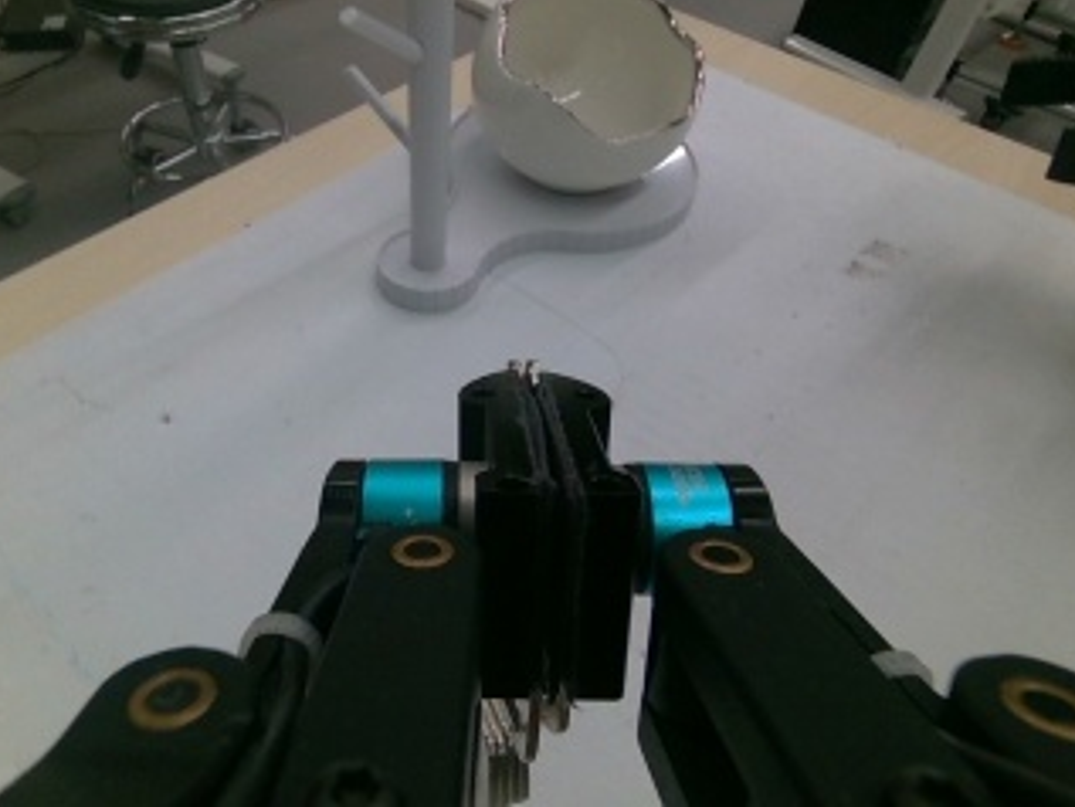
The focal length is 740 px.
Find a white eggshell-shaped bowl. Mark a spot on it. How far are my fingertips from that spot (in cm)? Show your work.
Where the fingertips would meet: at (520, 448), depth ≈ 11.4 cm
White eggshell-shaped bowl: at (591, 59), depth ≈ 46.6 cm
Forward = object depth - fingertip depth = 46.6 - 11.4 = 35.2 cm
Right of the fingertips ≈ 7.5 cm
Down from the fingertips ≈ -22.4 cm
Total distance = √(forward² + right² + down²) = √(35.2² + 7.5² + (-22.4)²) = 42.4 cm
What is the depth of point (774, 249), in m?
0.46
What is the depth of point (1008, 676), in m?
0.06
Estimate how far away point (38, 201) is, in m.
1.48
